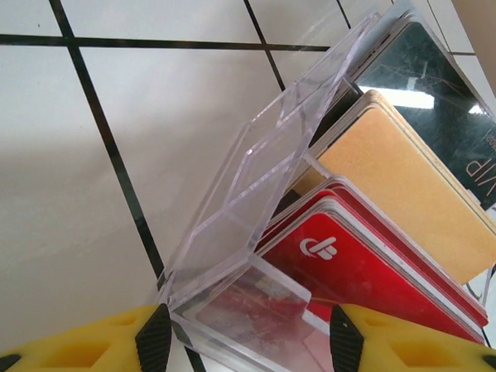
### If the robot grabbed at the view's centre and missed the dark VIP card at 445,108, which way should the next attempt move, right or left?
Right

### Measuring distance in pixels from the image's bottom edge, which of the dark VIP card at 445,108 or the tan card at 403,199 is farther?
The dark VIP card

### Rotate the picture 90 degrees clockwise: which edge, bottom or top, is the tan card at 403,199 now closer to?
Bottom

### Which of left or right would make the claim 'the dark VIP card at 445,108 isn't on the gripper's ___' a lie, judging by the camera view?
Right

